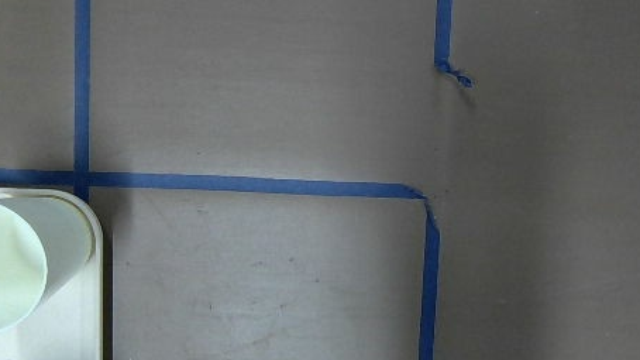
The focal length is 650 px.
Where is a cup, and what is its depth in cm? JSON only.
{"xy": [9, 250], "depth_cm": 44.9}
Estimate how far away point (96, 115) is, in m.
0.44
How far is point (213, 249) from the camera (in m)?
0.45
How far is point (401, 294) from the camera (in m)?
0.45
